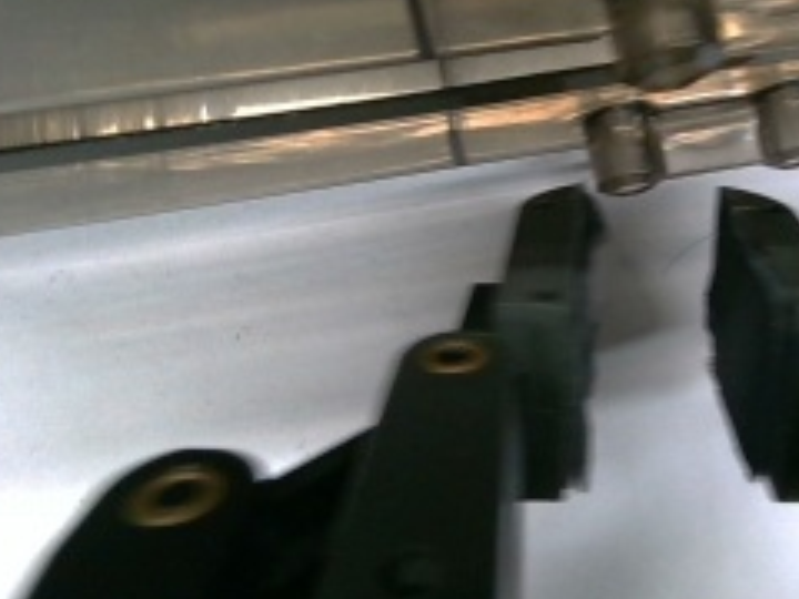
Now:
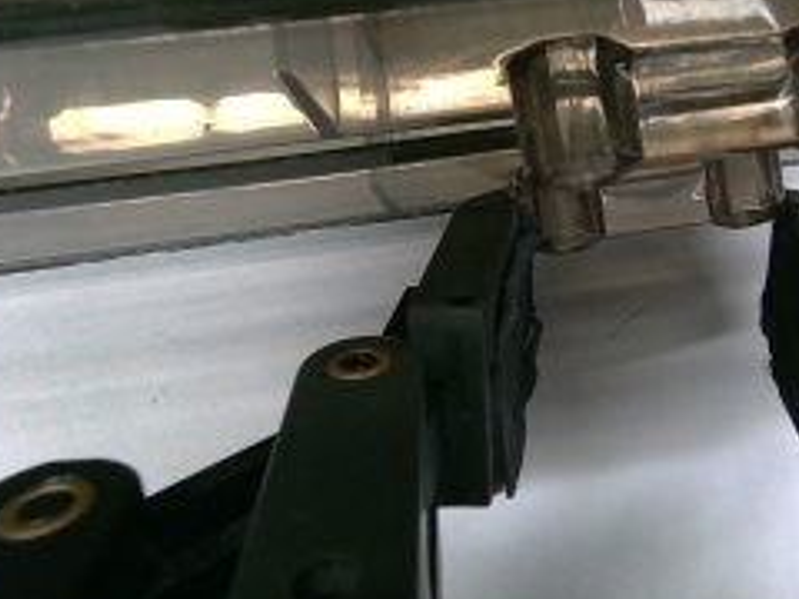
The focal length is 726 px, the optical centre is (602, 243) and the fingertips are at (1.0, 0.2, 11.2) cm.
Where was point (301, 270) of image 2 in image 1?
[371, 221]
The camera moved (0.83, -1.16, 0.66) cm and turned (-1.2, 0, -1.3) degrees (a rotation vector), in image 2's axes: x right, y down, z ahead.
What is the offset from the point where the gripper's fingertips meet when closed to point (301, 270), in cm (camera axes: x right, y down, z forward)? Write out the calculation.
In image 1: (371, 221)
Lens distortion: small
Corrected for the turn = (371, 221) rotated by (1.2, 0, 1.3) degrees = (372, 201)
Disparity in x = 372 - 301 = 71 px
Pixels from centre = 372 - 602 = -230 px
Depth = (focal length × move right - pixels from centre × move ahead) / disparity = (726 × 0.83 - (-230) × 0.66) / 71 = (602.58 - (-151.8)) / 71 = 754.38 / 71 = 10.6 cm
Right of the camera = (x - centre x) × depth / focal length = (301 - 602) × 10.6 / 726 = -4.4 cm
Down from the camera = (y - centre y) × depth / focal length = (270 - 243) × 10.6 / 726 = 0.4 cm
Offset = (right, down, depth) - fingertips = (-4.4, 0.4, 10.6) - (1.0, 0.2, 11.2) = (-5.4, 0.2, -0.6) cm
Between the fingers? no
